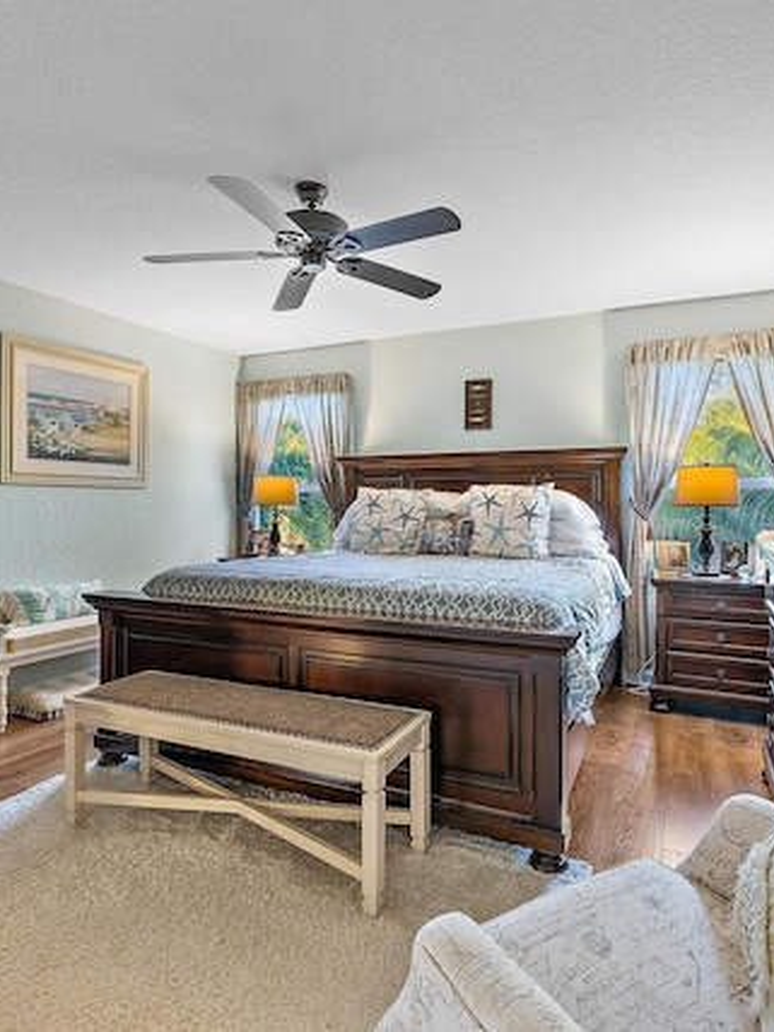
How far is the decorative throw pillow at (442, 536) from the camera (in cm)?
391.0
